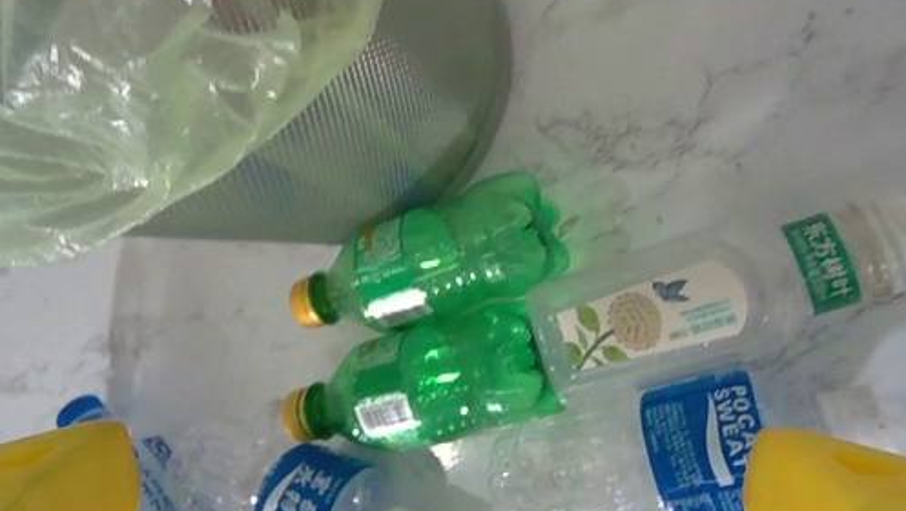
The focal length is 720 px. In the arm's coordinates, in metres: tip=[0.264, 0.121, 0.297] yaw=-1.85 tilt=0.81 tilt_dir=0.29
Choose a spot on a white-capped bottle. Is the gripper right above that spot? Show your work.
White-capped bottle: at (702, 300)
Going straight down, the gripper lands at: (728, 389)
Offset right in the image ≈ -0.006 m
Offset up in the image ≈ 0.035 m
Image right, in the arm's axes = (cos(yaw), sin(yaw)) = (cos(-1.85), sin(-1.85)) = (-0.276, -0.961)
Image up, in the arm's axes = (-sin(yaw), cos(yaw)) = (0.961, -0.276)
Move = offset right × image right + offset up × image up = -0.006 × (-0.276, -0.961) + 0.035 × (0.961, -0.276) = (0.035, -0.004) m
Target = tip + move = (0.264, 0.121) + (0.035, -0.004) = (0.299, 0.117) m
Length of the move = √(0.035² + (-0.004)²) = 0.035 m
Lined up (within 0.02 m)? 0.035 ≥ 0.02, so no
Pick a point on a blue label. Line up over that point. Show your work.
Blue label: at (702, 422)
Going straight down, the gripper lands at: (728, 389)
Offset right in the image ≈ -0.010 m
Offset up in the image ≈ -0.013 m
Image right, in the arm's axes = (cos(yaw), sin(yaw)) = (cos(-1.85), sin(-1.85)) = (-0.276, -0.961)
Image up, in the arm's axes = (-sin(yaw), cos(yaw)) = (0.961, -0.276)
Move = offset right × image right + offset up × image up = -0.010 × (-0.276, -0.961) + (-0.013) × (0.961, -0.276) = (-0.010, 0.013) m
Target = tip + move = (0.264, 0.121) + (-0.010, 0.013) = (0.254, 0.134) m
Length of the move = √((-0.010)² + 0.013²) = 0.016 m
Lined up to begin with (within 0.02 m)? 0.016 < 0.02, so yes
